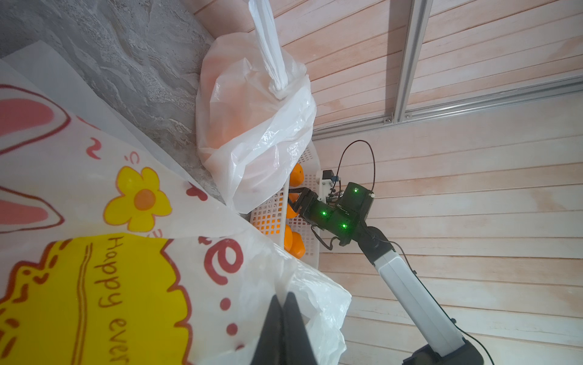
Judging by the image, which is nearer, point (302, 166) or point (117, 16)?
point (117, 16)

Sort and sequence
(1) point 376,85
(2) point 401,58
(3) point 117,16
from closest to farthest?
(3) point 117,16 → (2) point 401,58 → (1) point 376,85

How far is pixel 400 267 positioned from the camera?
0.41 meters

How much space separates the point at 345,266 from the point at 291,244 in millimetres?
334

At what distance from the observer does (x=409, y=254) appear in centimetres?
67.7

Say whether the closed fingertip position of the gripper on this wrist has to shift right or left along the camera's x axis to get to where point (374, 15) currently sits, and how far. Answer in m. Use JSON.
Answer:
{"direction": "right", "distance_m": 0.176}

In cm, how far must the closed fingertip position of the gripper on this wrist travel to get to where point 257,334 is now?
2.8

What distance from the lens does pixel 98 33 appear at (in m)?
0.22

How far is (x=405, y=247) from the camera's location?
2.241ft

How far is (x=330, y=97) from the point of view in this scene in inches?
25.28

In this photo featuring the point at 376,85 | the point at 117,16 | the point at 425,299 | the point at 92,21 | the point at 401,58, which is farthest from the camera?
the point at 376,85

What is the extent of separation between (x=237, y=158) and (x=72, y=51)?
185 mm

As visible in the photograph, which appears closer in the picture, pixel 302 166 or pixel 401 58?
pixel 401 58

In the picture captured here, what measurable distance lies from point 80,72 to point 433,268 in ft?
2.89

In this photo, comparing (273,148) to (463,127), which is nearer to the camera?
(273,148)

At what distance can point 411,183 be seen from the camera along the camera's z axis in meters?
0.70

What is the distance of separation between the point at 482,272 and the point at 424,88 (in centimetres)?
53.6

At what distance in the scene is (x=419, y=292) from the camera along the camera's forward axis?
396 mm

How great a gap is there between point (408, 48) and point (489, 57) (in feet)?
0.85

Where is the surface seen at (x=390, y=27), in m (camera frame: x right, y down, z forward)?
(0.222, -0.316, 0.433)

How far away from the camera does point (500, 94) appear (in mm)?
615

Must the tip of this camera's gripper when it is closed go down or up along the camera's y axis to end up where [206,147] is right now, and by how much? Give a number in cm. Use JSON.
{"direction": "up", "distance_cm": 10.7}

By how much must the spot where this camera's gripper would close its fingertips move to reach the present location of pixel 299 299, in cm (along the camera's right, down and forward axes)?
(0.7, 0.9, 2.1)

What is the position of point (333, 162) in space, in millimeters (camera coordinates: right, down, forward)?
(186, -88, 809)

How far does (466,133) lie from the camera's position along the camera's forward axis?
2.160 ft

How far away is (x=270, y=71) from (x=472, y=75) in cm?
64.5

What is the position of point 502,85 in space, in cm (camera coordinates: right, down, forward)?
(63.0, -27.6, 59.4)
